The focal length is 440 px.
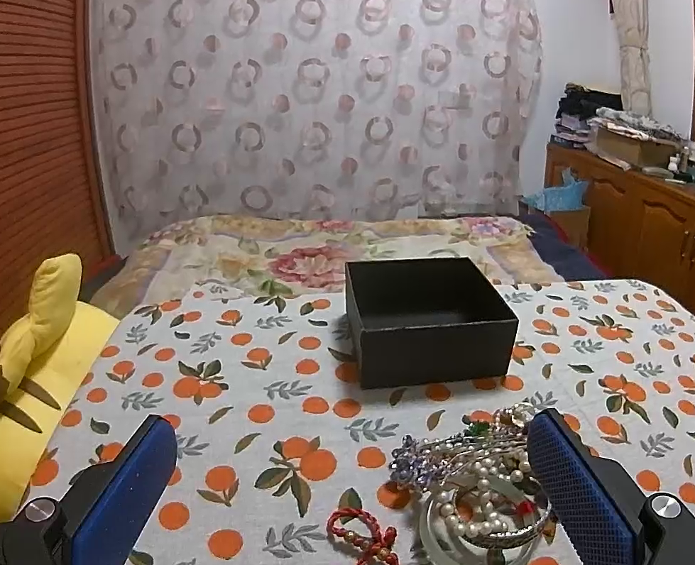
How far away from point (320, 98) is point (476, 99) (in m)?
0.802

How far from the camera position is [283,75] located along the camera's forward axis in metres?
1.957

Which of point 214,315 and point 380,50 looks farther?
point 380,50

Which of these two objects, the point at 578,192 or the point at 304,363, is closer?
the point at 304,363

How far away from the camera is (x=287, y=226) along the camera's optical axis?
5.016 feet

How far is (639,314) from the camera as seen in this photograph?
438 mm

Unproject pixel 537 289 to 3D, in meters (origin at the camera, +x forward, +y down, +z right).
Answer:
(0.499, 0.007, 0.232)

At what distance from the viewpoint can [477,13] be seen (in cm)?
186.7

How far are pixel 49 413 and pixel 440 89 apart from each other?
2.144 m

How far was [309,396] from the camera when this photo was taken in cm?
33.8

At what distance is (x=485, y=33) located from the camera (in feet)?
6.266

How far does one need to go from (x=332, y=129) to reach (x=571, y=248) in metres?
1.302

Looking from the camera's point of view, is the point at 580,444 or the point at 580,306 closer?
the point at 580,444

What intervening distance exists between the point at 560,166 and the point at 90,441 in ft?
7.912

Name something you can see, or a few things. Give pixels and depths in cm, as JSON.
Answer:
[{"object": "orange-print cloth", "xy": [241, 421], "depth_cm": 31.1}]

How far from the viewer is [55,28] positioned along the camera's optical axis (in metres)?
0.823

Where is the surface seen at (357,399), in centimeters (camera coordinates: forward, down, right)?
(33.3, 9.2, 0.8)

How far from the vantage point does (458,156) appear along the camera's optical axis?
2190 mm
